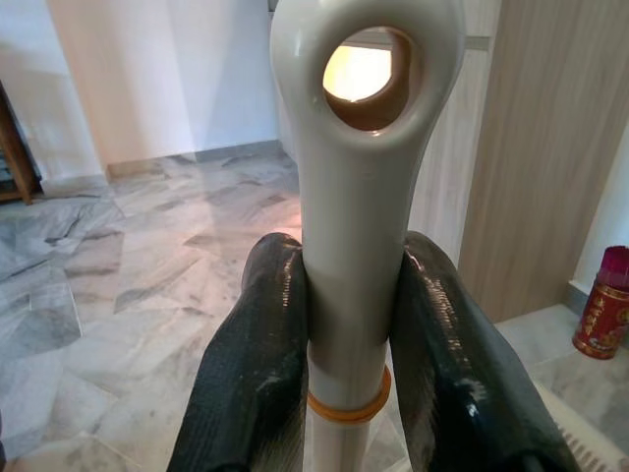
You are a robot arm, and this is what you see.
<question>From the camera's viewpoint, is the spot at (446, 70) closer in than the spot at (124, 400)?</question>
<answer>yes</answer>
<question>How much more remote from the camera is the spot at (449, 177) than the spot at (384, 151), in m? Leave out the unit.</question>
<answer>0.909</answer>
<question>Tell me how far into the scene the red tin at (604, 315) sits, measured from the camera. Answer in m. Leave out the unit.</question>
<answer>0.989</answer>
<question>From the camera's point of view, is the spot at (343, 365) more than 0.041 m away?</question>
<answer>yes</answer>
